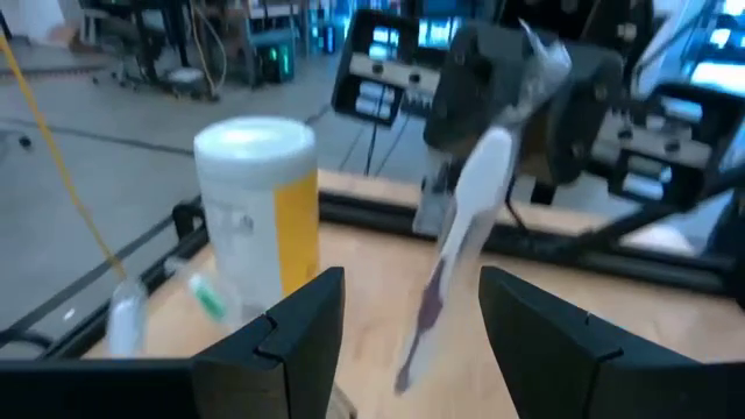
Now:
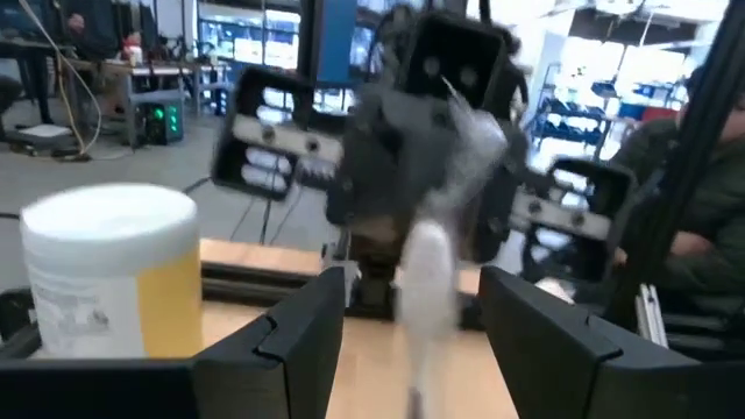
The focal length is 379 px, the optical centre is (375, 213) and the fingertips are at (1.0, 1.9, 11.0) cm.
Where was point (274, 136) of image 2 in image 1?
[382, 70]
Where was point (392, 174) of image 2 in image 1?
[482, 100]
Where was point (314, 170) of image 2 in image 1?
[415, 99]
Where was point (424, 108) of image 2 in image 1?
[517, 39]
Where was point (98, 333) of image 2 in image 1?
[246, 234]
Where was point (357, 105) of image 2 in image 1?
[456, 39]
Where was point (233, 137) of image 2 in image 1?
[349, 72]
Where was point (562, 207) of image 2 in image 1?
[656, 134]
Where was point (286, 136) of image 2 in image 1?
[393, 70]
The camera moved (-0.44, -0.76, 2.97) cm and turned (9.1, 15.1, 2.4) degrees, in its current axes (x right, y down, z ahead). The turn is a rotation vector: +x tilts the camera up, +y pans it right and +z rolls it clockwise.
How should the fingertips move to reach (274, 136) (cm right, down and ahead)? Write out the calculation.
Match in image 1: (382, 70)
Lens distortion: small
Corrected for the turn = (382, 70) rotated by (-9.1, -15.1, -2.4) degrees = (277, 134)
Parallax in x = 277 - 274 = 3 px, too small to triangulate
Estimated depth: about 17.0 cm
Right of the camera = (x - centre x) * depth / focal length = (274 - 375) * 17.0 / 379 = -4.5 cm
Down from the camera = (y - centre y) * depth / focal length = (136 - 213) * 17.0 / 379 = -3.5 cm
Offset = (right, down, depth) - fingertips = (-4.5, -3.5, 17.0) - (1.0, 1.9, 11.0) = (-5.5, -5.4, 6.0) cm
Would closing now pinch that exact spot? no
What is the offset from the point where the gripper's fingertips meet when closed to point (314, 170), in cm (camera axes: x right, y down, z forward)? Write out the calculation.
Match in image 1: (415, 99)
Lens distortion: small
Corrected for the turn = (415, 99) rotated by (-9.1, -15.1, -2.4) degrees = (311, 162)
Parallax in y = 162 - 170 = -8 px, too small to triangulate
Estimated depth: about 17.4 cm
Right of the camera = (x - centre x) * depth / focal length = (314 - 375) * 17.4 / 379 = -2.8 cm
Down from the camera = (y - centre y) * depth / focal length = (170 - 213) * 17.4 / 379 = -2.0 cm
Offset = (right, down, depth) - fingertips = (-2.8, -2.0, 17.4) - (1.0, 1.9, 11.0) = (-3.8, -3.9, 6.4) cm
Would closing now pinch that exact spot? no
